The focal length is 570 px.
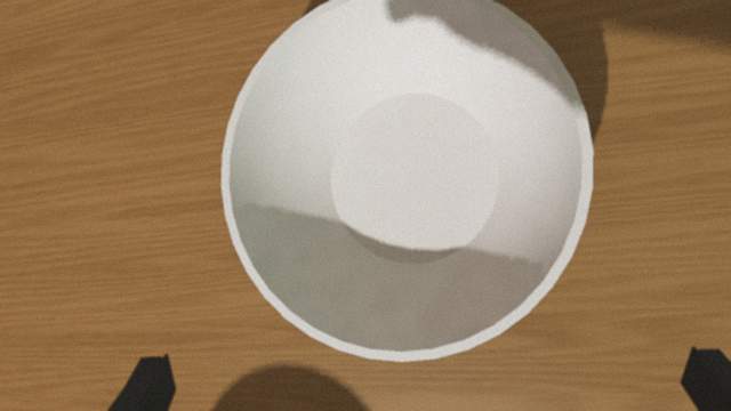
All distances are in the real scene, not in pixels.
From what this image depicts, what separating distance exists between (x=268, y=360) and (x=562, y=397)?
11.2 cm

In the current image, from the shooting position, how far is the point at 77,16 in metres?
0.264

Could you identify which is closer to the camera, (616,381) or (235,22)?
(616,381)

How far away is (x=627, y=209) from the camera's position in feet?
0.640

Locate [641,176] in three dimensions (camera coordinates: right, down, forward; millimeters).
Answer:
(94, -10, 194)

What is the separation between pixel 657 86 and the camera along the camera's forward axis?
0.194 metres

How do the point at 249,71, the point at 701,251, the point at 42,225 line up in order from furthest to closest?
the point at 42,225 > the point at 249,71 > the point at 701,251

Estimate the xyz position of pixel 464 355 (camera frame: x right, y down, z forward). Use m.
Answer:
(0.036, 0.055, 0.209)

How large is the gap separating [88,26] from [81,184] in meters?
0.072

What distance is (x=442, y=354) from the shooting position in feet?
0.570

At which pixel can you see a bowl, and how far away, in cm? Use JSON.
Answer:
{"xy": [407, 174], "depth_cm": 21.3}

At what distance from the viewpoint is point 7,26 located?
275 mm

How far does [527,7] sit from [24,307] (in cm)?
25.4

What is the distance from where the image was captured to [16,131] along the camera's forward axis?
0.271m

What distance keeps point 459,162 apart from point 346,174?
43 mm

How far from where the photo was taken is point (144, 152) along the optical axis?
0.251 metres

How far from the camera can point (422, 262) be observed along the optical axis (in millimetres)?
210

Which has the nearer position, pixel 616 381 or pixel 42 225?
pixel 616 381
